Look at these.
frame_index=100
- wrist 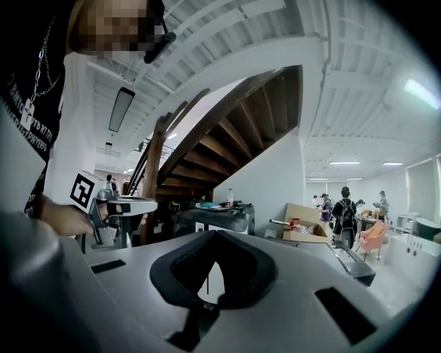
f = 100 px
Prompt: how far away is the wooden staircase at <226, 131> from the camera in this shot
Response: 1.1 m

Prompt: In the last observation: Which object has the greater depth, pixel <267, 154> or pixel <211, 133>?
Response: pixel <267, 154>

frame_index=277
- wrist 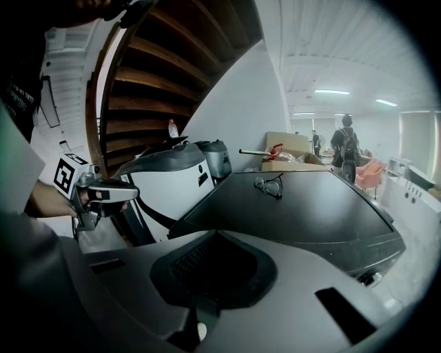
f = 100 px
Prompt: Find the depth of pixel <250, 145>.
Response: 1.4 m

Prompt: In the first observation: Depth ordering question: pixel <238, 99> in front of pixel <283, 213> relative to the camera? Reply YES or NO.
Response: YES

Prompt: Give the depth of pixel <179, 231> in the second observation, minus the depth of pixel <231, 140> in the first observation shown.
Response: -1.0 m

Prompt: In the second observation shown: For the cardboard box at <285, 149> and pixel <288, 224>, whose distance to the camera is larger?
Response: the cardboard box at <285, 149>

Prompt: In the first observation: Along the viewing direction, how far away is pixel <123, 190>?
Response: 2.2 m

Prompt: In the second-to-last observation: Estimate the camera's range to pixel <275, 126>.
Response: 1.5 m

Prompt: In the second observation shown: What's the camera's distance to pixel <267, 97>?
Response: 1.1 m

